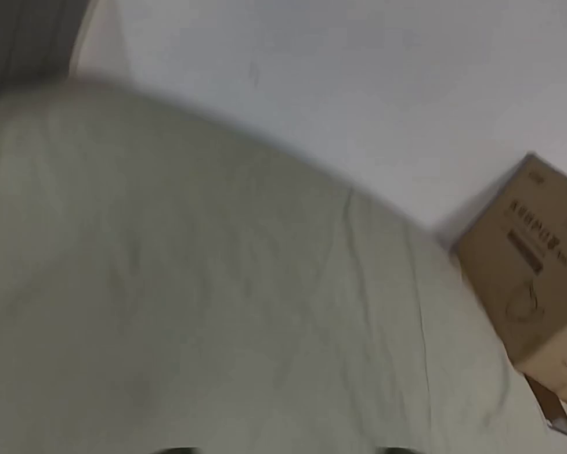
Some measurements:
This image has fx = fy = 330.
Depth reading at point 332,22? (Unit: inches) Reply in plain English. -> Looks like 34.1 inches.
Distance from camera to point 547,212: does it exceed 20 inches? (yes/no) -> Yes
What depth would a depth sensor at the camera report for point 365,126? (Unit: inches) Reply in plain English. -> Somewhere near 39.8 inches.
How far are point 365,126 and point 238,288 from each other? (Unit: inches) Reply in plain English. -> The distance is about 31.4 inches.
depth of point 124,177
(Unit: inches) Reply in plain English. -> About 18.9 inches from the camera.
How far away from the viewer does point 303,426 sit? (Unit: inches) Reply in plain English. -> Roughly 10.7 inches from the viewpoint.
